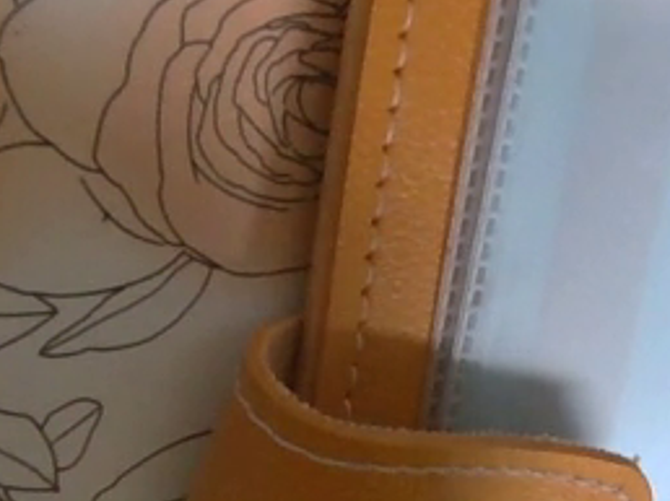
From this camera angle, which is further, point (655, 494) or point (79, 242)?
point (655, 494)

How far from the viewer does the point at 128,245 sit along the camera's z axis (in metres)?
0.078

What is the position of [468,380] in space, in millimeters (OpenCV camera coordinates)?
(12, 11, 87)

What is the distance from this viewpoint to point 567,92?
0.084 metres

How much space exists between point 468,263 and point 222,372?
0.022 meters

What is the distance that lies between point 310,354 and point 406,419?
1.1cm

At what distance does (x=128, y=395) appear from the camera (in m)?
0.081

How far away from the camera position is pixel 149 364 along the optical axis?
0.265 feet

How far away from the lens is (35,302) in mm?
76

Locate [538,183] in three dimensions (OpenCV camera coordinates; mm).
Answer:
(17, -6, 85)

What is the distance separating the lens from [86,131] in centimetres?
7.4

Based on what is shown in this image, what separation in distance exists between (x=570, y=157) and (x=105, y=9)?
0.039 metres

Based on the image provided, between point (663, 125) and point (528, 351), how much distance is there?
2.3cm

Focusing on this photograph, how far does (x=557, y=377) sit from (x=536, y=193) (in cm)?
1.8

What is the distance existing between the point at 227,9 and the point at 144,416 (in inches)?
1.28

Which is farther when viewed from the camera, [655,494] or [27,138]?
[655,494]

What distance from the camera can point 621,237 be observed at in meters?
0.090

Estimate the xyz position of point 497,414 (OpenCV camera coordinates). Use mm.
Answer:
(14, 15, 89)

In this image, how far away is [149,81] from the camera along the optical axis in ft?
0.248

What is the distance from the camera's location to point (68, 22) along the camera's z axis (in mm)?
72
